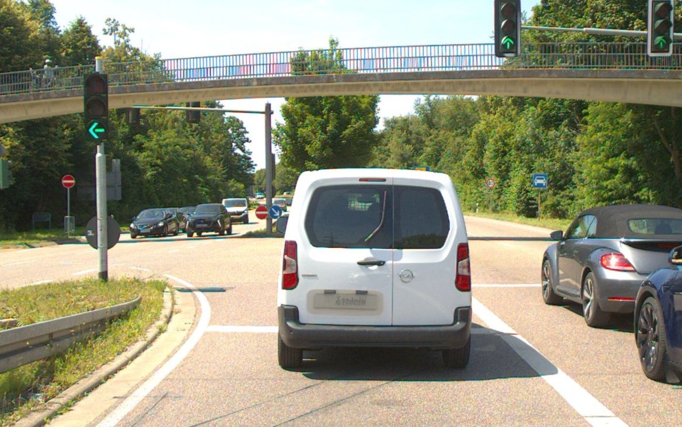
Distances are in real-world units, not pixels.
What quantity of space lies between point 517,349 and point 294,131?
39.6 m

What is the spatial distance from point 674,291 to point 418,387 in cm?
226

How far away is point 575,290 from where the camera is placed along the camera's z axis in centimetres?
1254

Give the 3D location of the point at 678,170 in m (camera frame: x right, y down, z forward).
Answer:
(15.13, -1.83, 40.79)

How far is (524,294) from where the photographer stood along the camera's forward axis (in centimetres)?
1518

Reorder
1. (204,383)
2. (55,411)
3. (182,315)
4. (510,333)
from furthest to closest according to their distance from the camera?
(182,315) > (510,333) > (204,383) > (55,411)

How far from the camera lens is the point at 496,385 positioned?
7.83 m

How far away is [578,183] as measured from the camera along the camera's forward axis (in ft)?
174

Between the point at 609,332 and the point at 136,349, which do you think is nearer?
the point at 136,349

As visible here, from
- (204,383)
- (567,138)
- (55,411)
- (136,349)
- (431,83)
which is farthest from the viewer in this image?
(567,138)

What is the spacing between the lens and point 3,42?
60.5m

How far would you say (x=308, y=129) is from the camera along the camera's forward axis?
153 feet

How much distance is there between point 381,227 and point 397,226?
0.54 ft

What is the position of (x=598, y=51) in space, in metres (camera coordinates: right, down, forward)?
(10.63, -6.36, 37.71)

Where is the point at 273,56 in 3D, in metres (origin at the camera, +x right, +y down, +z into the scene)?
(-2.76, -6.14, 38.13)

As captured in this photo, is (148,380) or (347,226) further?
(347,226)

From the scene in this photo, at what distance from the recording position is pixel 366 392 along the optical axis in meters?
7.71

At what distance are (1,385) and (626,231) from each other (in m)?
7.54

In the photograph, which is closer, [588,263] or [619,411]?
[619,411]

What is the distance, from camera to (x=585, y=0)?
1529 inches

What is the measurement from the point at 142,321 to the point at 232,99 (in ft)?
98.7

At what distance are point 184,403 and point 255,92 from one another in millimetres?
32855

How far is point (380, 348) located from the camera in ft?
25.9
